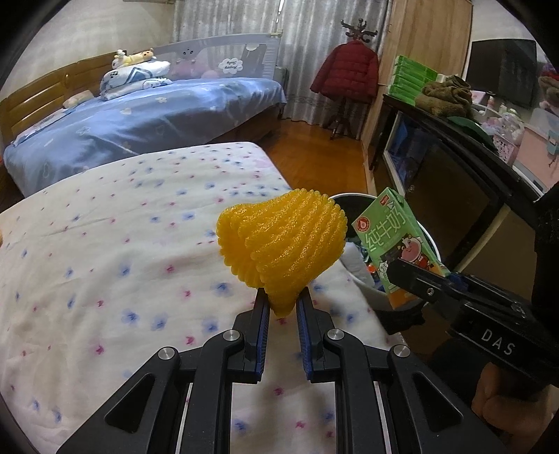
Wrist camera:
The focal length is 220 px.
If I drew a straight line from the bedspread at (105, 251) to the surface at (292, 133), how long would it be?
I'd say 80.4 inches.
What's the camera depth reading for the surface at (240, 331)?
3.2 inches.
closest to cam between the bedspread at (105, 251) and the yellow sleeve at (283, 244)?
The yellow sleeve, by the look of it.
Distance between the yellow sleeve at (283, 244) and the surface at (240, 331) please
It comes to 1.8 inches.
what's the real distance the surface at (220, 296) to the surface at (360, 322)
~4.6 inches
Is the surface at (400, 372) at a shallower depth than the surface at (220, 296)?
yes
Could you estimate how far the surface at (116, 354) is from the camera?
That's 4.2 inches.
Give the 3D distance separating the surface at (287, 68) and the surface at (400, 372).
Estimated: 102.5 inches.
